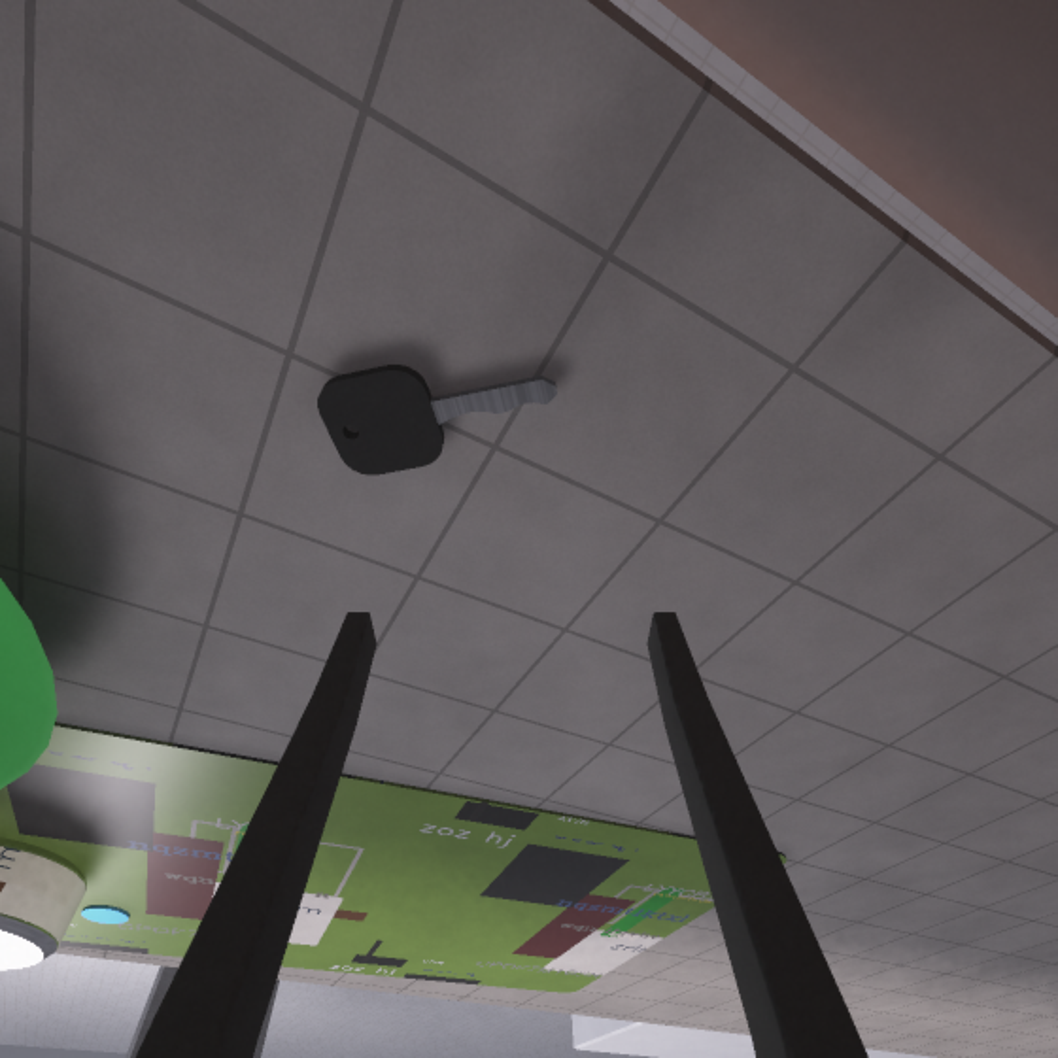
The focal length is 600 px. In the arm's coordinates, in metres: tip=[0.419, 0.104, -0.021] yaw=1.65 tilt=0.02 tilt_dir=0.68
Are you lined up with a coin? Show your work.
Coin: at (104, 913)
Where the gripper would land: (512, 528)
Gap right in the picture ≈ -0.241 m
Gap up in the picture ≈ -0.287 m
Picture right, in the arm's axes = (cos(yaw), sin(yaw)) = (cos(1.65), sin(1.65)) = (-0.079, 0.997)
Picture up, in the arm's axes = (-sin(yaw), cos(yaw)) = (-0.997, -0.079)
Move = gap right · picture right + gap up · picture up = -0.241 · (-0.079, 0.997) + (-0.287) · (-0.997, -0.079) = (0.305, -0.218) m
New position = tip + move = (0.419, 0.104) + (0.305, -0.218) = (0.724, -0.114) m
Distance to move = √(0.305² + (-0.218)²) = 0.375 m
Lined up (within 0.02 m)? 0.375 ≥ 0.02, so no
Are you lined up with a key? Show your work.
Key: at (407, 414)
Where the gripper would land: (512, 528)
Gap right in the picture ≈ -0.025 m
Gap up in the picture ≈ 0.038 m
Picture right, in the arm's axes = (cos(yaw), sin(yaw)) = (cos(1.65), sin(1.65)) = (-0.079, 0.997)
Picture up, in the arm's axes = (-sin(yaw), cos(yaw)) = (-0.997, -0.079)
Move = gap right · picture right + gap up · picture up = -0.025 · (-0.079, 0.997) + 0.038 · (-0.997, -0.079) = (-0.036, -0.028) m
New position = tip + move = (0.419, 0.104) + (-0.036, -0.028) = (0.383, 0.076) m
Distance to move = √((-0.036)² + (-0.028)²) = 0.046 m
Lined up (within 0.02 m)? 0.046 ≥ 0.02, so no
